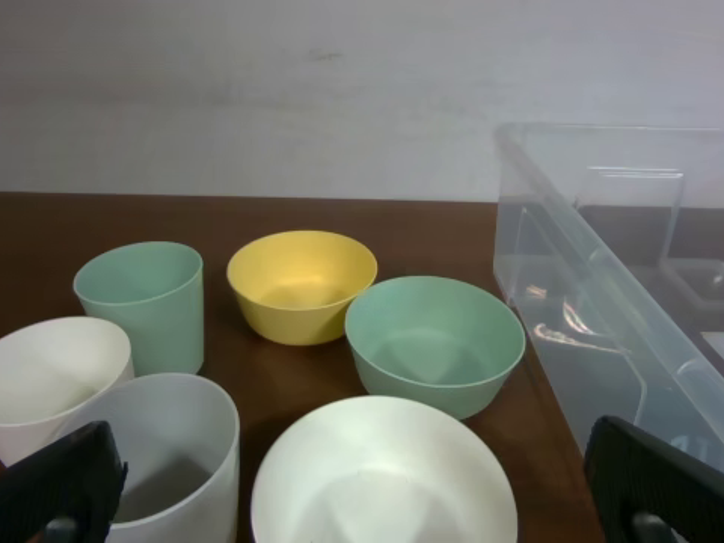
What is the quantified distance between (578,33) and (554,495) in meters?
0.474

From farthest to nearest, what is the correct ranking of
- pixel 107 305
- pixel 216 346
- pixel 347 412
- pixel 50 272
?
pixel 50 272
pixel 216 346
pixel 107 305
pixel 347 412

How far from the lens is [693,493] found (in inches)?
2.66

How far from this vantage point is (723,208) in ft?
1.528

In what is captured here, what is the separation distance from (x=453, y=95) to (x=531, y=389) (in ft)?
1.171

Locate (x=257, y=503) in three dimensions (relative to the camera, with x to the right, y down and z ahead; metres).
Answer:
(-0.048, 0.106, 0.222)

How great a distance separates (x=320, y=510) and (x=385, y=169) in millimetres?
434

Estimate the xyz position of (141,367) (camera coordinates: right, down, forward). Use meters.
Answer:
(-0.144, 0.062, 0.316)

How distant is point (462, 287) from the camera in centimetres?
37.2

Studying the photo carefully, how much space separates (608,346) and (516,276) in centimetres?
15.7

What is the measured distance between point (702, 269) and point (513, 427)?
1.023ft

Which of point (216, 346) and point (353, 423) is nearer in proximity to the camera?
point (353, 423)

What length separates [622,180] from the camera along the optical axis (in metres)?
0.451

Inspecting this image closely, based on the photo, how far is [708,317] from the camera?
42.2 cm

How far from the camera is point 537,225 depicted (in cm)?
33.4

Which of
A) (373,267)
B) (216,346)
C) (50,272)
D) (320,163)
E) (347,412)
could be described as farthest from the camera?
(320,163)

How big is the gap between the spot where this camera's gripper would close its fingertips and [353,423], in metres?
0.178

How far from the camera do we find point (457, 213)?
600 mm

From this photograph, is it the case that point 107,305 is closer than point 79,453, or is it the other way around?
point 79,453

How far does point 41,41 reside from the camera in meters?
0.539

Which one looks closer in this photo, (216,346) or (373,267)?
(216,346)

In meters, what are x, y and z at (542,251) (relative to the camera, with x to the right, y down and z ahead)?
(0.121, -0.014, 0.330)

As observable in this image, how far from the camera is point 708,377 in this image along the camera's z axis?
0.556 ft

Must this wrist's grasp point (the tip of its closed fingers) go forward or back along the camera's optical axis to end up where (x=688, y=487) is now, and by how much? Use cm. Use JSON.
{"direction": "back", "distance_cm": 2.7}

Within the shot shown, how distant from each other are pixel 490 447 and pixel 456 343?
0.304 feet

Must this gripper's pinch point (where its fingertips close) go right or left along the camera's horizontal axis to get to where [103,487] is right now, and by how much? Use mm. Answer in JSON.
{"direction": "left", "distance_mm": 46}

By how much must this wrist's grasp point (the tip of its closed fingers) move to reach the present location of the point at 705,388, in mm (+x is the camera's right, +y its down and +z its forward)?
(121, 7, 74)
